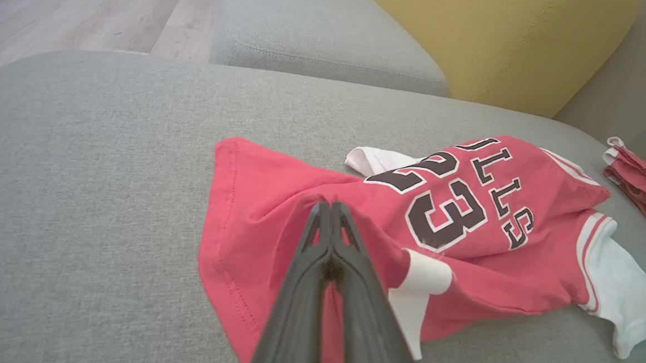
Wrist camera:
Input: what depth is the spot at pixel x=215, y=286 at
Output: 16.8 cm.
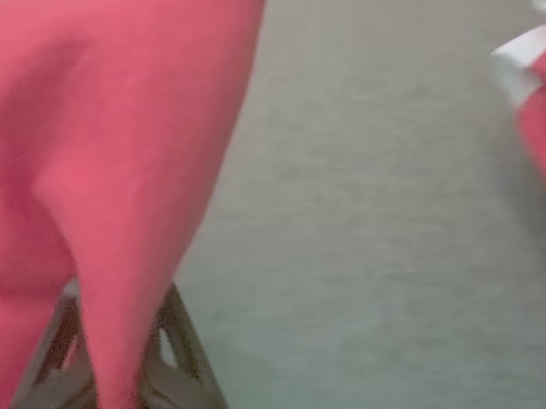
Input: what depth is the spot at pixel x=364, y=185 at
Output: 20.9 cm.
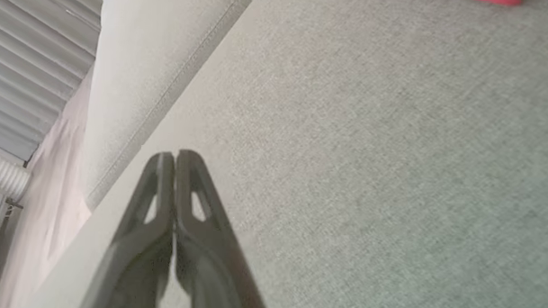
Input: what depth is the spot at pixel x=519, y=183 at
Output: 17.9 cm.
